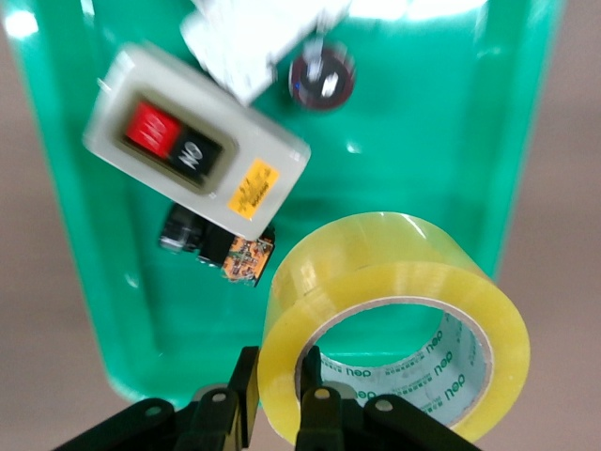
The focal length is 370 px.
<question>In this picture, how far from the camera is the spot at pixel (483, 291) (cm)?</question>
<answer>13.0</answer>
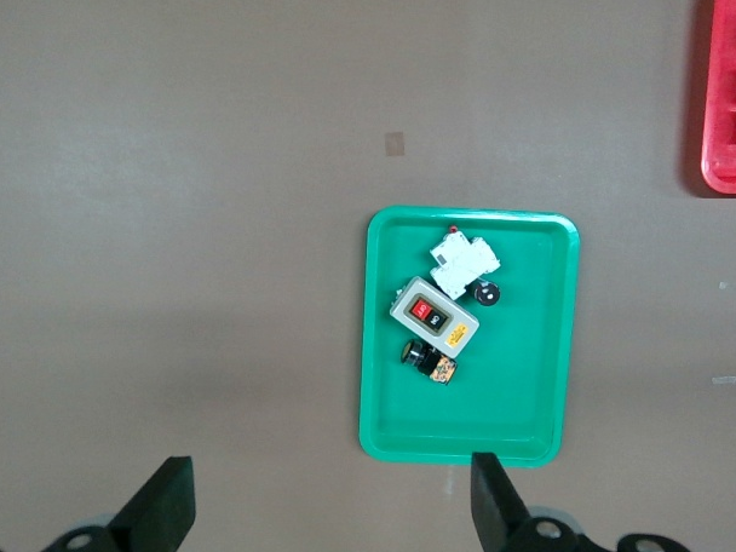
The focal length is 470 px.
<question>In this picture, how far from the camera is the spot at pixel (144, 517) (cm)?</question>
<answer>11.5</answer>
